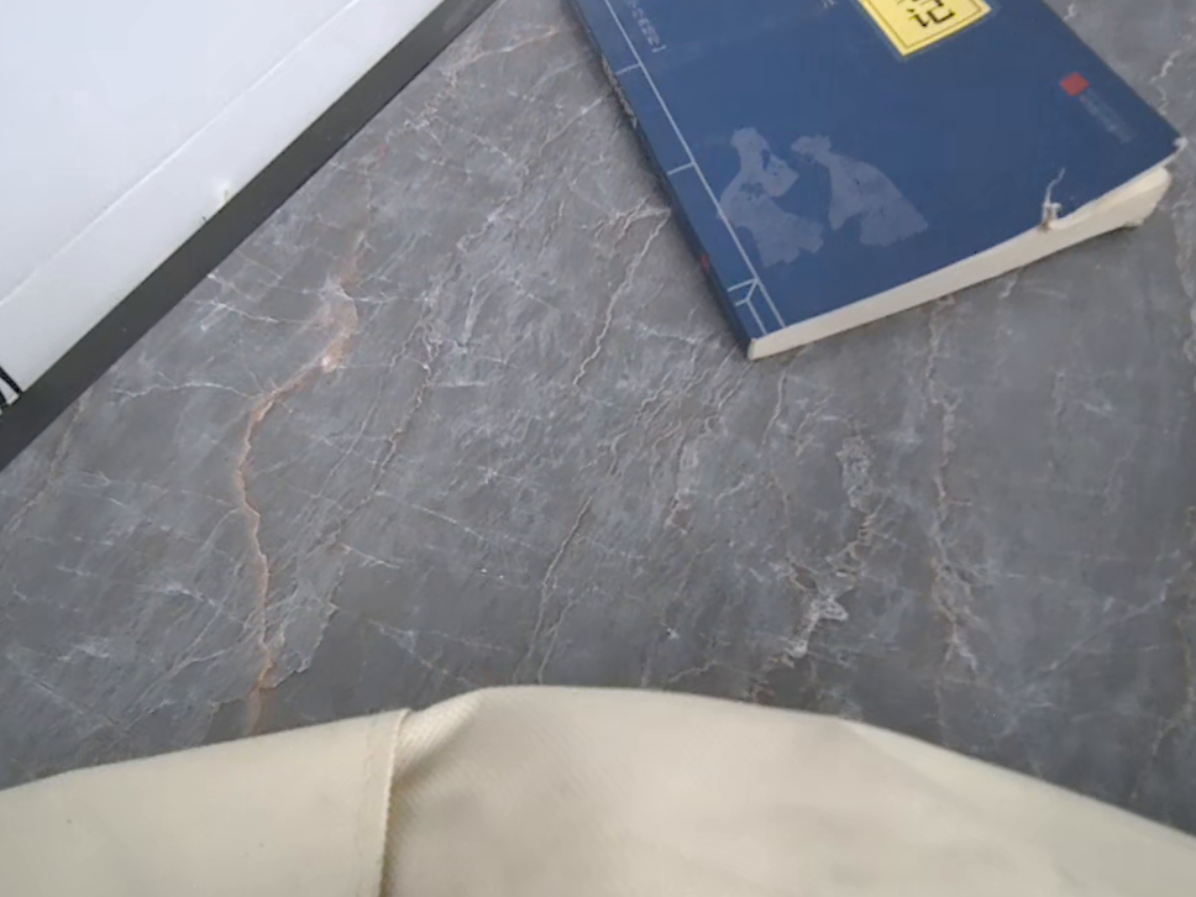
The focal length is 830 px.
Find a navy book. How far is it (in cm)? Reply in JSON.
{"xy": [867, 99], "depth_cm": 27.2}
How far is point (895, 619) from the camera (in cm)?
21.1
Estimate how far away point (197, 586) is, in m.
0.235
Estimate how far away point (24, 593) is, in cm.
23.9
